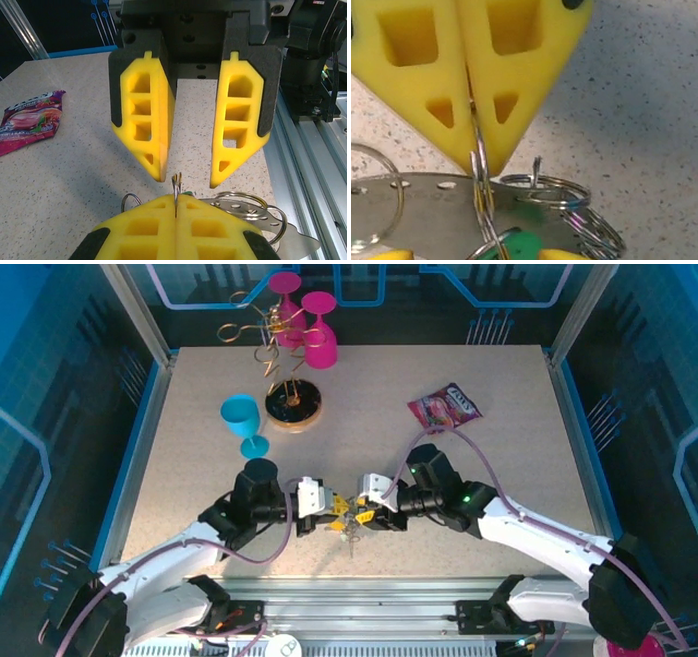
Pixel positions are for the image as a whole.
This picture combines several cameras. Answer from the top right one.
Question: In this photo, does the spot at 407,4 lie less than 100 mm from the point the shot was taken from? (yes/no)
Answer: Yes.

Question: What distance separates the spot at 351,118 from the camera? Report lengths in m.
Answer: 0.276 m.

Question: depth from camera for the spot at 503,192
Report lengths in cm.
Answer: 10.8 cm.

